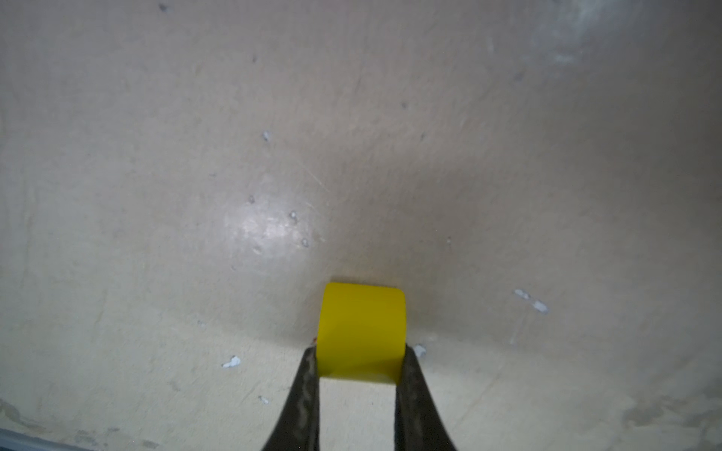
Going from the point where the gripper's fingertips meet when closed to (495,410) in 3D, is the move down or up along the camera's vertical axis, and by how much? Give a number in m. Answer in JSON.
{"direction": "down", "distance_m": 0.029}

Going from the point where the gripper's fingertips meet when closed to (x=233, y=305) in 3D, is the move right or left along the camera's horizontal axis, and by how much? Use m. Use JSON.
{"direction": "left", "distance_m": 0.049}

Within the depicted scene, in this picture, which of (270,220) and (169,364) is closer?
(270,220)

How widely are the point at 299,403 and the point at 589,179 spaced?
108mm

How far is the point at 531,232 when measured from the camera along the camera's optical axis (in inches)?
3.47

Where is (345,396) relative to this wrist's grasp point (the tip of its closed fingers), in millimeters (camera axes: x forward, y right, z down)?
(22, -4, 25)

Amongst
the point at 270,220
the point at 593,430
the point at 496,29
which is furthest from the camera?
the point at 593,430

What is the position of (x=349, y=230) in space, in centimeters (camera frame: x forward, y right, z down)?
(9.1, -0.3, 0.3)

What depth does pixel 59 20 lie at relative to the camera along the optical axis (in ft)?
0.25

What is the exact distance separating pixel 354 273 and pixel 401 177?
3.8 cm

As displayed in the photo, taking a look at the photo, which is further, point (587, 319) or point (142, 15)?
point (587, 319)

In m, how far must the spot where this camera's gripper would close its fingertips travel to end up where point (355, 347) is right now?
0.01

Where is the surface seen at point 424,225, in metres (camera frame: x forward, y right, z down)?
(0.089, 0.024, 0.001)

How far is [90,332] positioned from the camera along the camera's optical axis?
0.369 feet

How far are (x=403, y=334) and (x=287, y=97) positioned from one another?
0.265 feet

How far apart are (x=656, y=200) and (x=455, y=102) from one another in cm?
7.3

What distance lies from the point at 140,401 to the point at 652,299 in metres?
0.23

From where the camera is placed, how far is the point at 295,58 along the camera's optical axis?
7.6cm

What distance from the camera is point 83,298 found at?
0.349 ft

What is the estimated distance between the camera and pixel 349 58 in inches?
2.95

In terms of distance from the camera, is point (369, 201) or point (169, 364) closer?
point (369, 201)

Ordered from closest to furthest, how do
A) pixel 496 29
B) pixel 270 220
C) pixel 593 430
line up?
pixel 496 29, pixel 270 220, pixel 593 430

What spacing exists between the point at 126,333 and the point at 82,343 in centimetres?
2.4

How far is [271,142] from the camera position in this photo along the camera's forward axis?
0.08 m

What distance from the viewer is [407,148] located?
82 mm

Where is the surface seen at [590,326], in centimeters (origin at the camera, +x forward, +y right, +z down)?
(9.8, 9.0, 3.8)

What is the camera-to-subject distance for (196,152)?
0.281 feet
